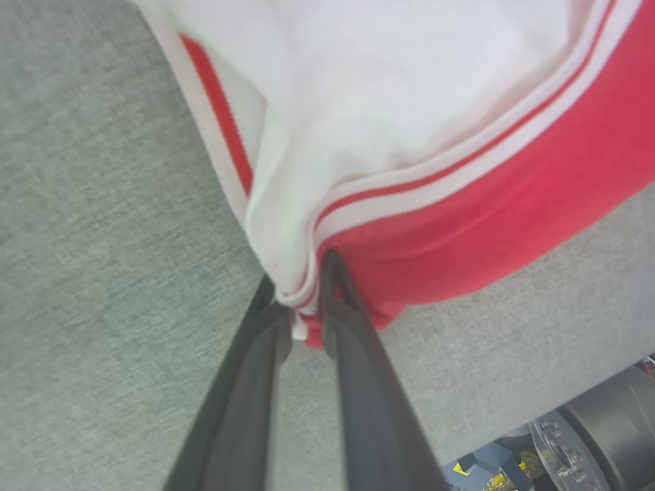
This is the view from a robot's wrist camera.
As seen in the photo, which lies farther from the camera: the spot at pixel (533, 359) or the garment at (501, 205)?
spot at pixel (533, 359)
How far into the scene is the spot at pixel (414, 130), counting from the camera? Use inches.
3.5
What depth would a depth sensor at the camera report for the spot at pixel (571, 153)? Use inches.
3.9
